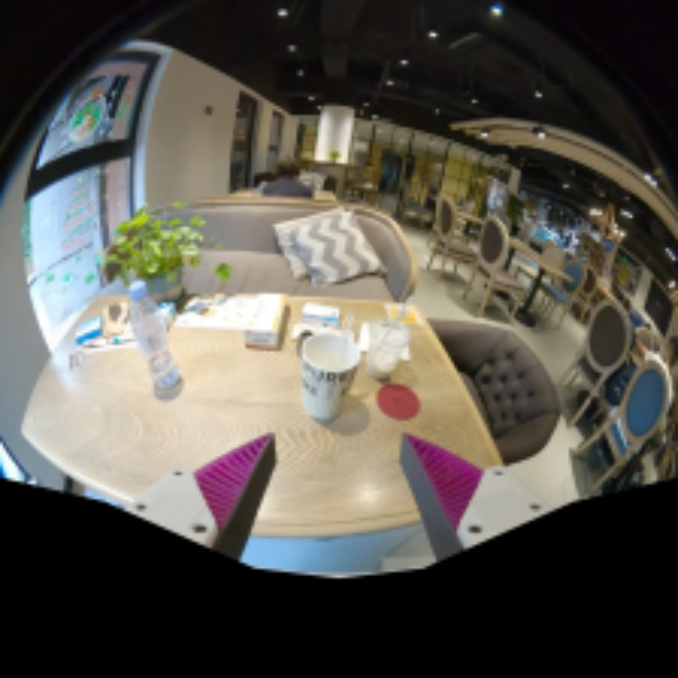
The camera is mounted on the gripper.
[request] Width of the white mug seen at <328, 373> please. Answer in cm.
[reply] 7.3 cm.
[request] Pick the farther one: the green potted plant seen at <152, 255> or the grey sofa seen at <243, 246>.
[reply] The grey sofa.
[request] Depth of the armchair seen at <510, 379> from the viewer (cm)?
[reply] 81.7 cm.
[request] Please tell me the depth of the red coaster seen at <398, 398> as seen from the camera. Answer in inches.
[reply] 20.3 in.
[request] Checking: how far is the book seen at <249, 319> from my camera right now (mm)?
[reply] 565 mm.
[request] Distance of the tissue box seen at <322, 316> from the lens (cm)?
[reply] 66.8 cm.
